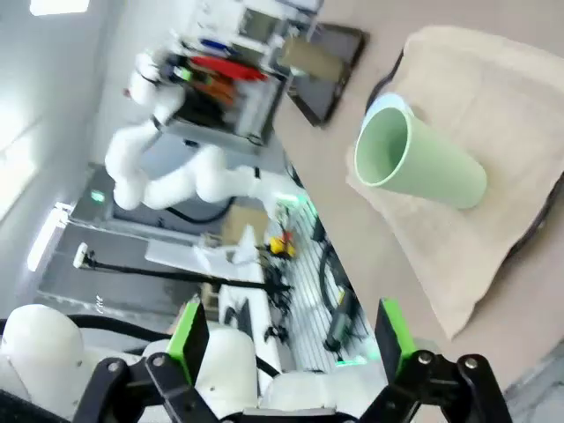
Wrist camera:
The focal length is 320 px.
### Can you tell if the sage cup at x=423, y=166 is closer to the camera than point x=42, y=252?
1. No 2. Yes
2.

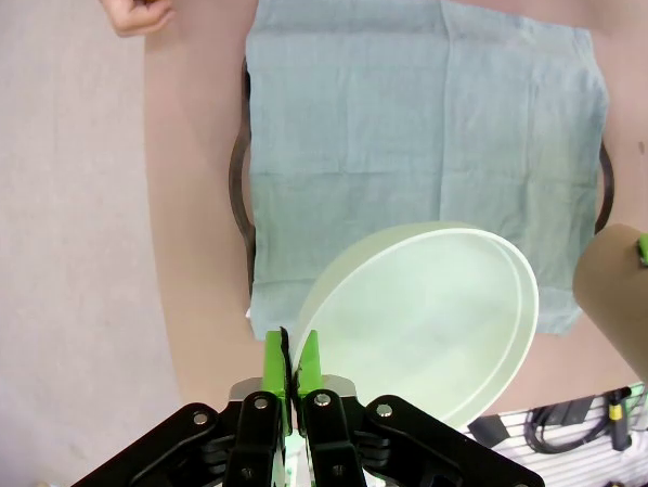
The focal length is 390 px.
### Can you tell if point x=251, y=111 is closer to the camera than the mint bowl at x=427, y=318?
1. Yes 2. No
2.

